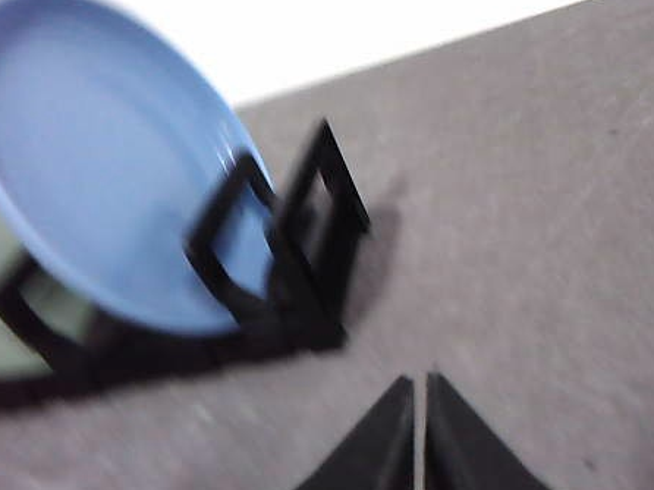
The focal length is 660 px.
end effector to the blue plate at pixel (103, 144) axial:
24.9 centimeters.
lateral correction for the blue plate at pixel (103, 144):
16.9 centimeters to the left.
